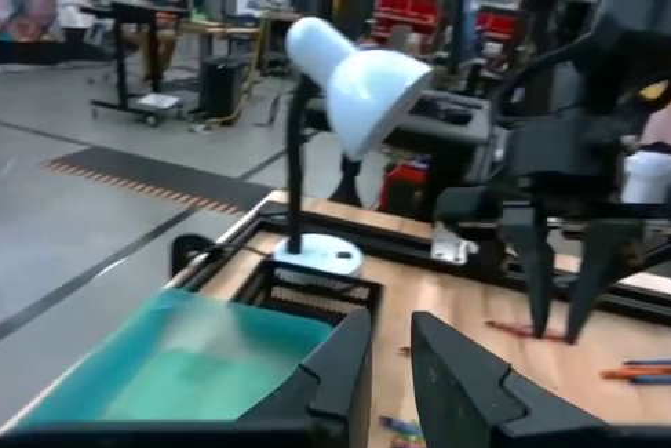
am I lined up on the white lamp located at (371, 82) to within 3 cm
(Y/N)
N
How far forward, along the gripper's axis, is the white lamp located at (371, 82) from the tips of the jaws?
39.2 cm
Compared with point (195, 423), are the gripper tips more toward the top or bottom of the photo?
top
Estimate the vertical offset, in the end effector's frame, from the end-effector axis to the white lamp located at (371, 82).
6.4 cm up
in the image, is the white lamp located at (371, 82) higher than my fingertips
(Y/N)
Y
